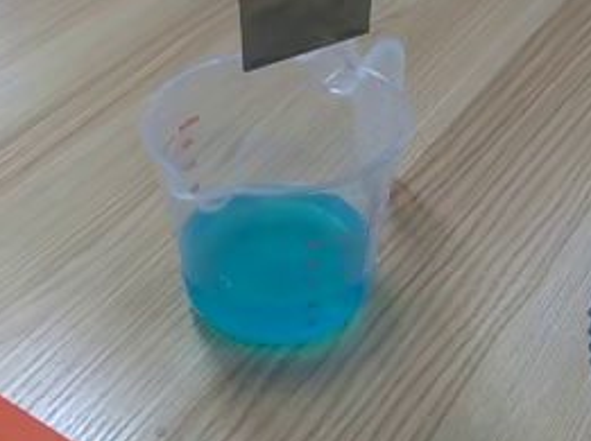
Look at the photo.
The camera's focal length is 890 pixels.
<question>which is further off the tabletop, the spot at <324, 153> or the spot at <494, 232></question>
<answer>The spot at <324, 153> is higher.</answer>
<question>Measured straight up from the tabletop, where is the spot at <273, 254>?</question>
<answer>It's 5.4 centimeters up.</answer>
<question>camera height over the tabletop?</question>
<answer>It's 26.1 centimeters up.</answer>
